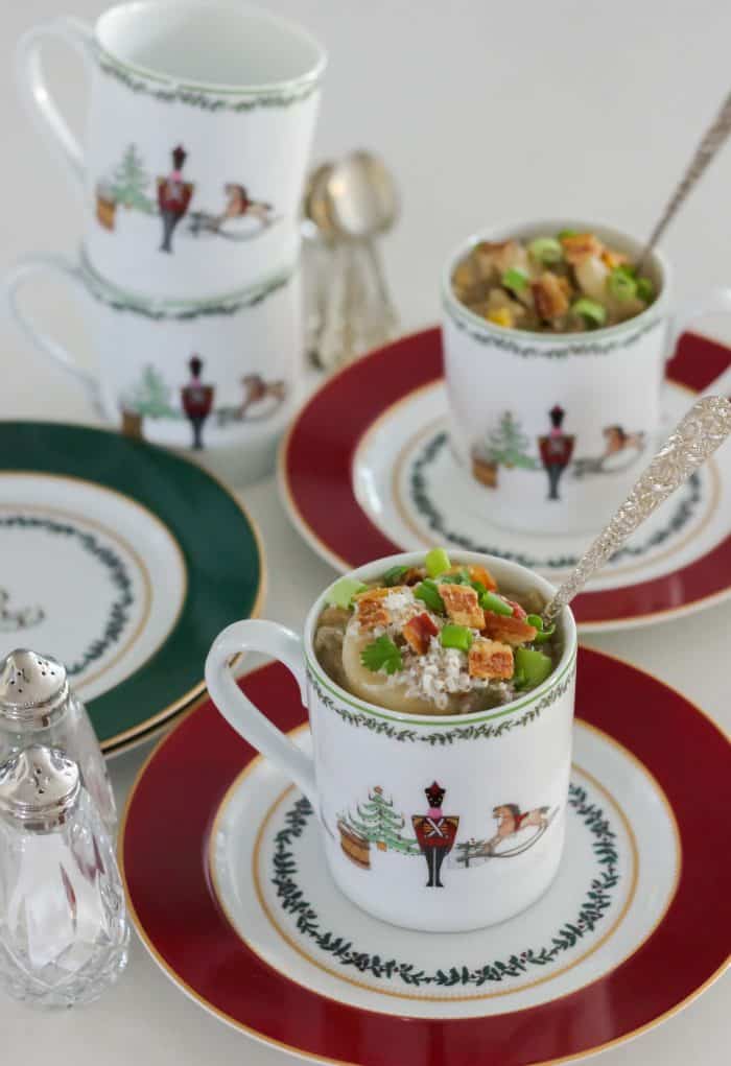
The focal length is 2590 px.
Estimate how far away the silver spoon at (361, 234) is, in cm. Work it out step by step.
Edges: (356, 150), (375, 347)
Actual size across the line of sight ≈ 7.6 cm
Size in pixels = √((375 − 356)² + (347 − 150)²) = 198 px
Distance from the camera = focal length × actual size / size in pixels = 2590 × 7.6 / 198 = 99.4 cm
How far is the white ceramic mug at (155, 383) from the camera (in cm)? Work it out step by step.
Edges: (11, 309), (303, 309)
Actual size across the line of sight ≈ 10.0 cm
Size in pixels = 303 − 11 = 292 px
Distance from the camera = focal length × actual size / size in pixels = 2590 × 10.0 / 292 = 88.7 cm
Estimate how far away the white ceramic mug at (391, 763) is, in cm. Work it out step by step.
Edges: (436, 549), (436, 933)
Actual size across the line of sight ≈ 10.1 cm
Size in pixels = 933 − 549 = 384 px
Distance from the camera = focal length × actual size / size in pixels = 2590 × 10.1 / 384 = 68.1 cm
